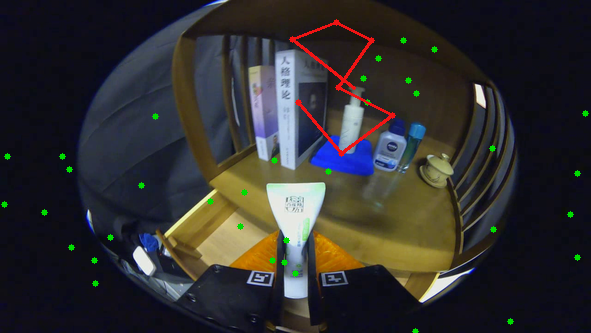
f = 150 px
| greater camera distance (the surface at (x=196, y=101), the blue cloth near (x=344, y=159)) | The blue cloth near (x=344, y=159) |
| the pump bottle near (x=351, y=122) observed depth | 29.5 centimetres |
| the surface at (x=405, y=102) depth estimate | 27.0 centimetres |
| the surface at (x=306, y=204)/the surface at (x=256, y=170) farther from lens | The surface at (x=256, y=170) |
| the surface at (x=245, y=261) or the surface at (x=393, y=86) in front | The surface at (x=245, y=261) |
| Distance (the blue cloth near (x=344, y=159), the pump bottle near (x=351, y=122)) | 9.4 centimetres |
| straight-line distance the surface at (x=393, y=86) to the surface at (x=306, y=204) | 38.2 centimetres |
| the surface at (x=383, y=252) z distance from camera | 16.3 centimetres |
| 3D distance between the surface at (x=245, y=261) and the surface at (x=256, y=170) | 25.1 centimetres |
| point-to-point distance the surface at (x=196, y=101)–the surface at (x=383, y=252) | 40.4 centimetres |
